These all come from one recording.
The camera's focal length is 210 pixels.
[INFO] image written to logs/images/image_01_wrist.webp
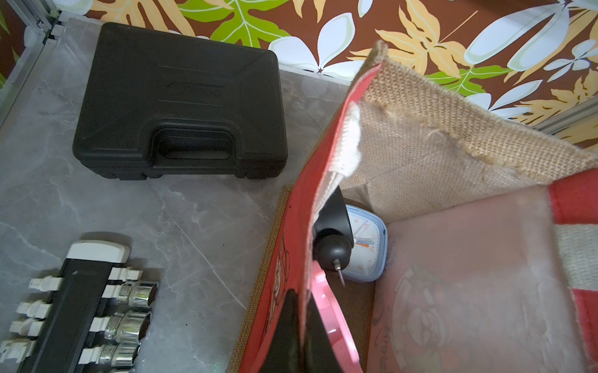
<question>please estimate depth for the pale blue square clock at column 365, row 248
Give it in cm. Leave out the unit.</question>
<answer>29.7</answer>
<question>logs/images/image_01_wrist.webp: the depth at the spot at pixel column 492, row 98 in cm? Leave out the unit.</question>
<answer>54.2</answer>
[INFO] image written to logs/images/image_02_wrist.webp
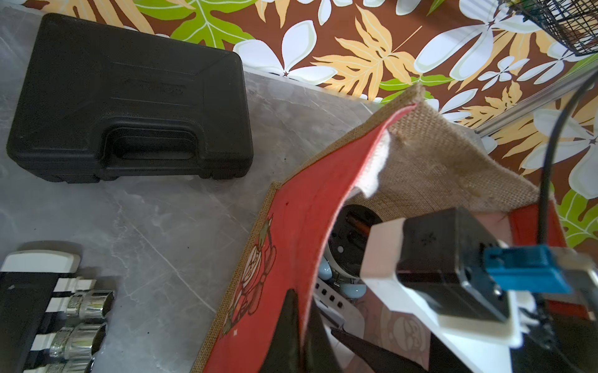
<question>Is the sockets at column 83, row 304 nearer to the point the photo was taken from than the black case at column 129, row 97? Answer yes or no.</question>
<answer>yes</answer>
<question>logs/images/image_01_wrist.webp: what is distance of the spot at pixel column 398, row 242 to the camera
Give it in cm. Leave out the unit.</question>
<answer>28.3</answer>
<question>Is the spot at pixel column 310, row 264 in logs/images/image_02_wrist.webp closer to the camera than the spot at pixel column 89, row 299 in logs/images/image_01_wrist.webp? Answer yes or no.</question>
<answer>yes</answer>
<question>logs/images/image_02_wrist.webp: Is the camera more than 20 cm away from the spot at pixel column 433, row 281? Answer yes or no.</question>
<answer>no</answer>
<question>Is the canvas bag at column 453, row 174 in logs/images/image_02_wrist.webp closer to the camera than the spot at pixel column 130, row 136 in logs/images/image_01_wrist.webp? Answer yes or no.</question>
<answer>yes</answer>
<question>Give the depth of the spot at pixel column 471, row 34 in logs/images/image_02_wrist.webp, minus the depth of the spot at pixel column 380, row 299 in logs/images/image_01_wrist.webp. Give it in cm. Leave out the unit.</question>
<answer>15.4</answer>
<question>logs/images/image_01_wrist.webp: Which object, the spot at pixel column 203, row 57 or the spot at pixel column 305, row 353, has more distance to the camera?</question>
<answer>spot at pixel column 203, row 57</answer>
